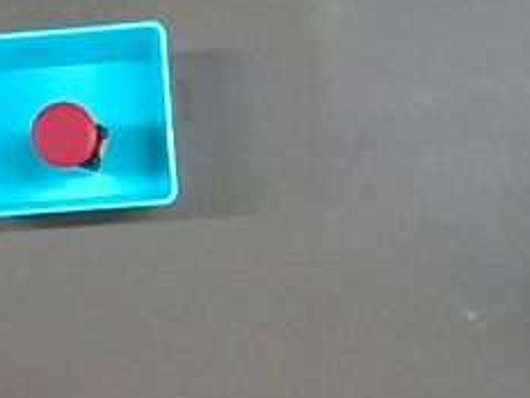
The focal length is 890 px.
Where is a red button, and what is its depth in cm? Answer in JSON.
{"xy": [62, 133], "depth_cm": 51.6}
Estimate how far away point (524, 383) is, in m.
0.593
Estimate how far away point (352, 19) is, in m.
0.586
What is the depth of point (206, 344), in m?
0.598
